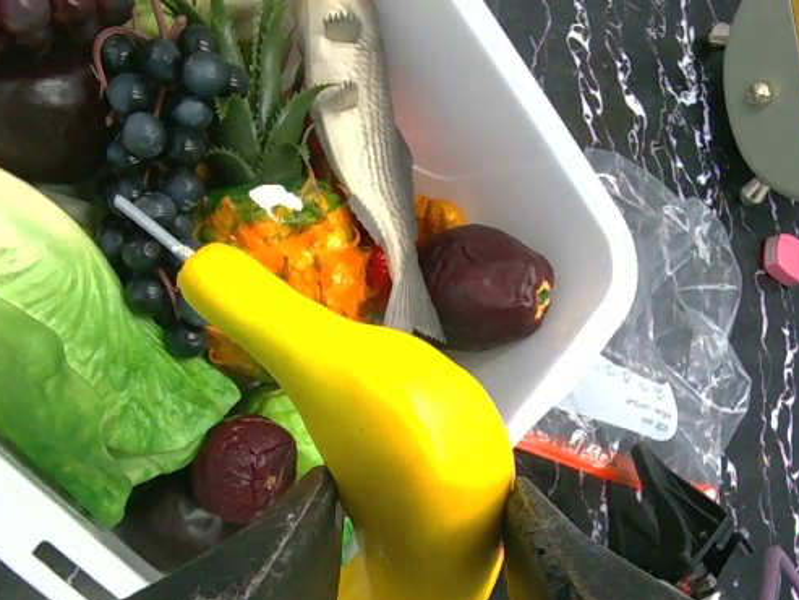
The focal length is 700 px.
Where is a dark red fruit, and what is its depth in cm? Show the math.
Pixel: (245, 461)
Endpoints: (219, 516), (271, 421)
Size in the image = √((271 − 219)² + (516 − 421)²) = 108 px
Actual size ≈ 4.9 cm
Distance from the camera = focal length × actual size / size in the image = 700 × 4.9 / 108 = 31.8 cm
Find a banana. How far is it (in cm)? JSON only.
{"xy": [399, 412], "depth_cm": 12.1}
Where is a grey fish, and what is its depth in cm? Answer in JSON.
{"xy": [355, 112], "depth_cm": 34.2}
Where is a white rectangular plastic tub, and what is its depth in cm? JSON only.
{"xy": [498, 158], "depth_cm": 39.4}
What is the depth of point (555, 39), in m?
0.575
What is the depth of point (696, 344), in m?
0.592
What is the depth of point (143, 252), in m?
0.301
